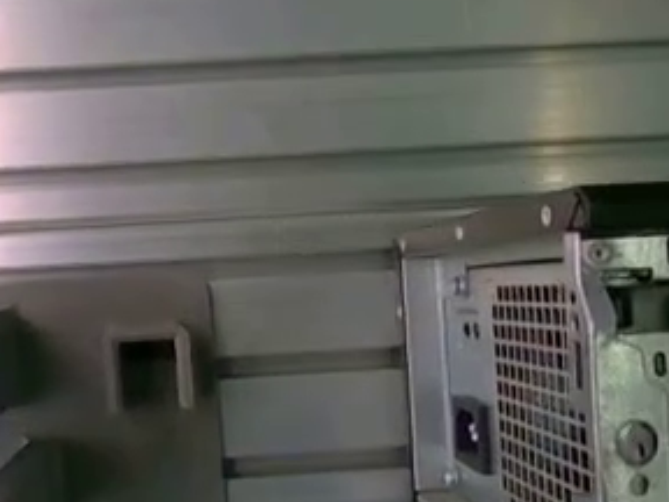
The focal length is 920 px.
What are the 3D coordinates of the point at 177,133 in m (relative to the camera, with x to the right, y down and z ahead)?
(-0.063, -0.047, 0.366)

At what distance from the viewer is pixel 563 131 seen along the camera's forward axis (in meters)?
0.393

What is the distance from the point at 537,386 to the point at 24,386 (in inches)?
7.52

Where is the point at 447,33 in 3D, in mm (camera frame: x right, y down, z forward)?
(45, -88, 387)

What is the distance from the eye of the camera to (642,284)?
0.215 metres

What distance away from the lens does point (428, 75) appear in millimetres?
385

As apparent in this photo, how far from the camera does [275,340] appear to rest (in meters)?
0.368

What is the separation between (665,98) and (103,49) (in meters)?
0.231

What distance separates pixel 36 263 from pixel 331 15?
15.6cm

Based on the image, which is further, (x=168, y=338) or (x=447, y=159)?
(x=447, y=159)

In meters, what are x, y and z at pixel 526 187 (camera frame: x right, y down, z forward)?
(0.076, -0.026, 0.390)

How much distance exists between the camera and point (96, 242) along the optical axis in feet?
1.175

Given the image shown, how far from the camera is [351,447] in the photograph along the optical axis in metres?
0.371

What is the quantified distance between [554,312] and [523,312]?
2.3cm

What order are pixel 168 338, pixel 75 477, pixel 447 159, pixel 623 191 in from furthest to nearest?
pixel 447 159
pixel 75 477
pixel 168 338
pixel 623 191

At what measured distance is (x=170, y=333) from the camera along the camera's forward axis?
318 mm

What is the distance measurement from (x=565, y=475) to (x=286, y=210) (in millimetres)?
165

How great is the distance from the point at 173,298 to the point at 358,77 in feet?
0.383

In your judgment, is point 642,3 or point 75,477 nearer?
point 75,477

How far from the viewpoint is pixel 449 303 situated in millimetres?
359

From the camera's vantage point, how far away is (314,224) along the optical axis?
0.374m

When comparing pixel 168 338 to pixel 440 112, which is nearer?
pixel 168 338

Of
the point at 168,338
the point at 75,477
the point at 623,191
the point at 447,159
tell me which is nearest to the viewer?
the point at 623,191
